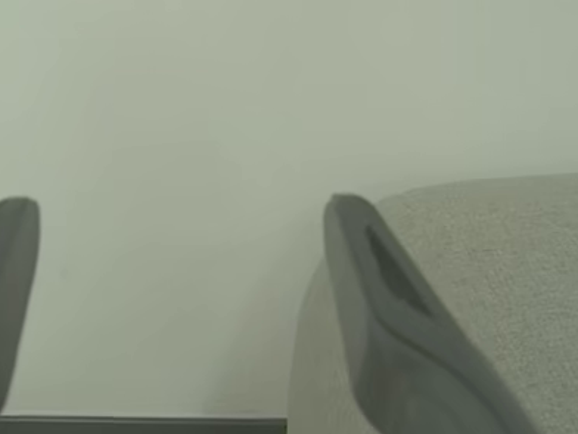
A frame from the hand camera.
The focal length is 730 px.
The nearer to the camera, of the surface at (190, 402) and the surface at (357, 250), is the surface at (357, 250).
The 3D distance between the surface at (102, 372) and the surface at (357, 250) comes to 0.577 metres.
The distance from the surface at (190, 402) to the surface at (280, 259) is 0.177 metres.
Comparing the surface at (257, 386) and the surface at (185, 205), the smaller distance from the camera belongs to the surface at (185, 205).
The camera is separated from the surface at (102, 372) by 0.635 metres.
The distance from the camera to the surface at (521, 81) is 0.509 metres.
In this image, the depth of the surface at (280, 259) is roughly 0.580 metres.
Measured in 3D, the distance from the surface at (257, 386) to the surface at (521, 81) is 0.336 metres.
